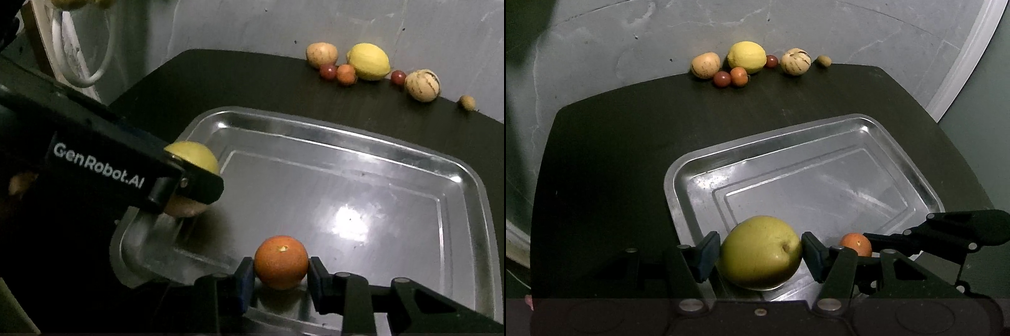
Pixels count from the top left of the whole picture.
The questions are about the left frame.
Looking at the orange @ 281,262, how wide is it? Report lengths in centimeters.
3.0cm
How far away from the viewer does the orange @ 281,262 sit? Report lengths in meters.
0.140m
